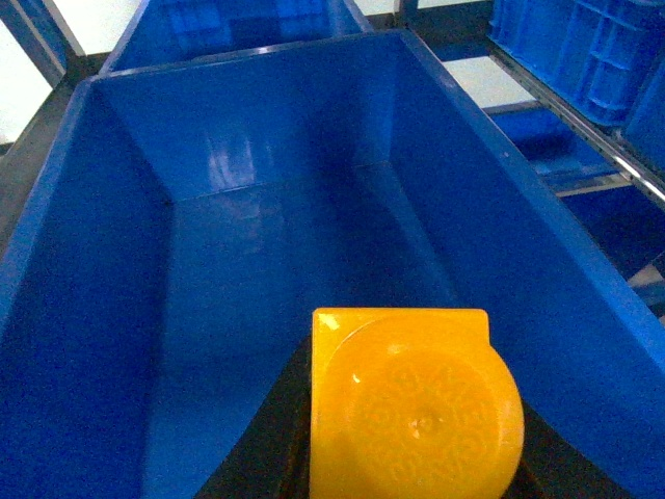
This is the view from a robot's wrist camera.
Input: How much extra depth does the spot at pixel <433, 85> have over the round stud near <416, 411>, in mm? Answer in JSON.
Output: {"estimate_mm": 323}
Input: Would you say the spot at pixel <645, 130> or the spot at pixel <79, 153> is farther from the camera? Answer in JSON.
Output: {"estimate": "spot at pixel <645, 130>"}
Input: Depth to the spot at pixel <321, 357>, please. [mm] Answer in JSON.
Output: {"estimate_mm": 70}
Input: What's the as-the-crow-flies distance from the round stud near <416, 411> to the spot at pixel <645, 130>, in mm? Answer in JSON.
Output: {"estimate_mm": 662}
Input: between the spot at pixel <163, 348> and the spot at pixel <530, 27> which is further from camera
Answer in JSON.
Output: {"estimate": "spot at pixel <530, 27>"}
